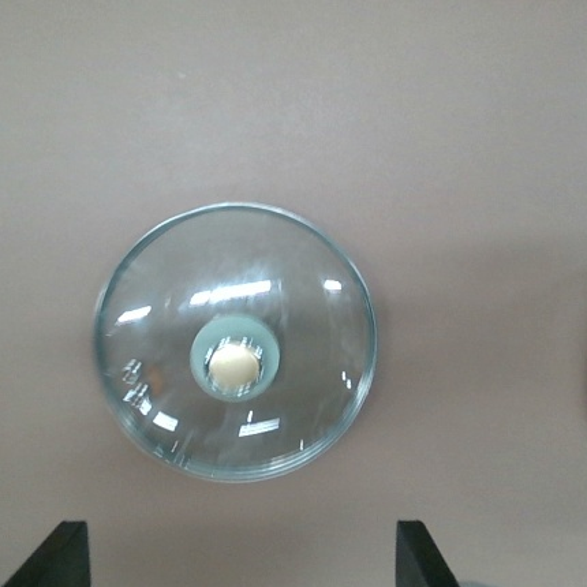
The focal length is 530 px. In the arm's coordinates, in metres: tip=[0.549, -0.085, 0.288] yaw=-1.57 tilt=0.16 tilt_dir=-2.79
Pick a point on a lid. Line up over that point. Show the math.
Lid: pixel (236, 343)
Where the gripper would land: (245, 328)
Error right in the image ~ -0.007 m
Error up in the image ~ -0.010 m
Image right, in the arm's axes = (cos(yaw), sin(yaw)) = (cos(-1.57), sin(-1.57)) = (0.001, -1.000)
Image up, in the arm's axes = (-sin(yaw), cos(yaw)) = (1.000, 0.001)
Move = error right * image right + error up * image up = -0.007 * (0.001, -1.000) + (-0.010) * (1.000, 0.001) = (-0.010, 0.007) m
Target = tip + move = (0.549, -0.085) + (-0.010, 0.007) = (0.539, -0.078) m
Distance to move = sqrt((-0.010)**2 + 0.007**2) = 0.012 m
Lined up already (within 0.02 m)? 0.012 < 0.02, so yes
